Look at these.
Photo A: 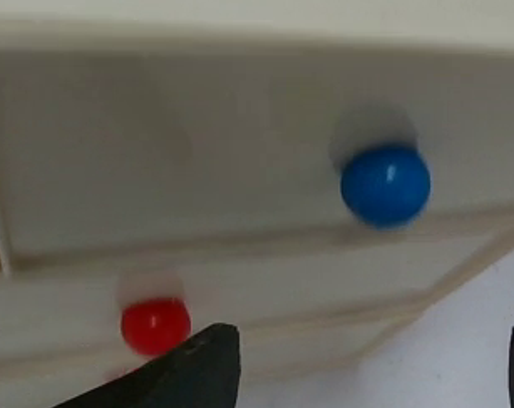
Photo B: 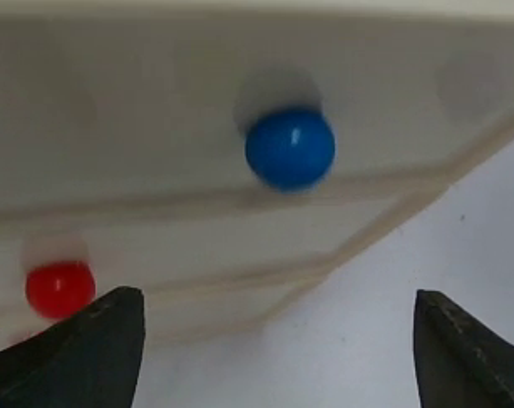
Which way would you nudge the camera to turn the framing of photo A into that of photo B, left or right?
right
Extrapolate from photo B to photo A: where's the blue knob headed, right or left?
right
